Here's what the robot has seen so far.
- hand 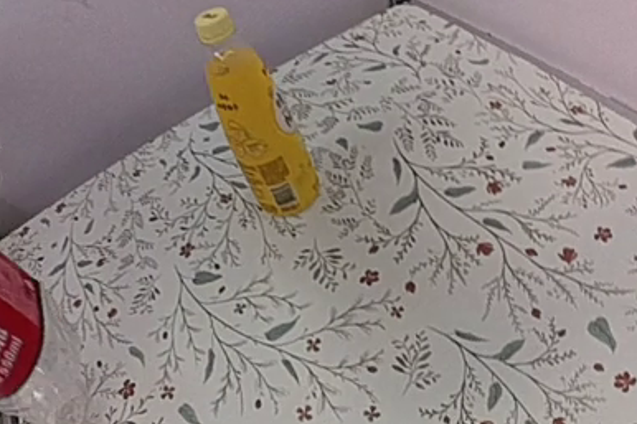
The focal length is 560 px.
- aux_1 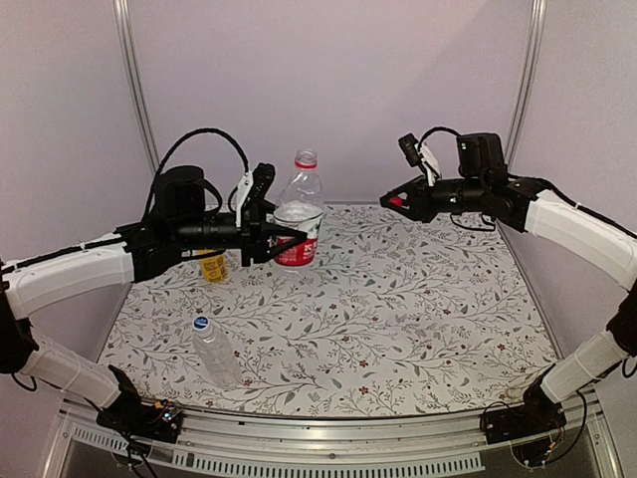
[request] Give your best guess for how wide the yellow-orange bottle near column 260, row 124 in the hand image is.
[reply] 0.056 m
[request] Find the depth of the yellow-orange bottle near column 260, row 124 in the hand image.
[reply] 0.490 m
